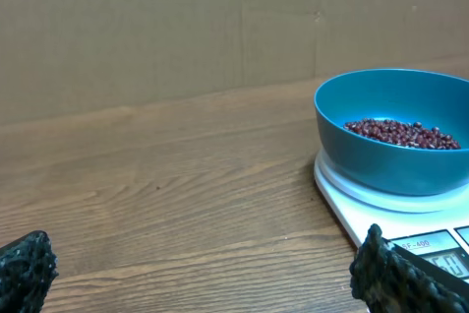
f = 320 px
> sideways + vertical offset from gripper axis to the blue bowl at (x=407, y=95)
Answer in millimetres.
You'd move 225 mm to the right and 45 mm down.
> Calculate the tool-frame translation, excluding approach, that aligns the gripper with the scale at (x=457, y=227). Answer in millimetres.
Aligning the claw with the scale at (x=457, y=227) in the tool frame takes 210 mm to the right and 115 mm down.
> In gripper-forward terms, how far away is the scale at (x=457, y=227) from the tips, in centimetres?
I'd say 13.7 cm.
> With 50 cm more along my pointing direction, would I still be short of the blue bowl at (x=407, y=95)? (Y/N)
N
